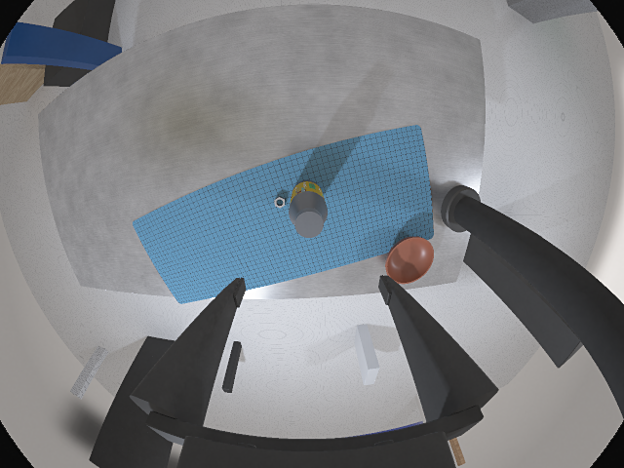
| the nut near (277, 204) z-depth | 353mm |
| the bottle near (308, 204) z-depth | 249mm |
| the bowl near (409, 259) z-depth | 409mm |
| the surface at (245, 159) z-depth | 328mm |
| the surface at (226, 99) z-depth | 286mm |
| the surface at (299, 161) z-depth | 332mm |
| the surface at (199, 281) z-depth | 416mm |
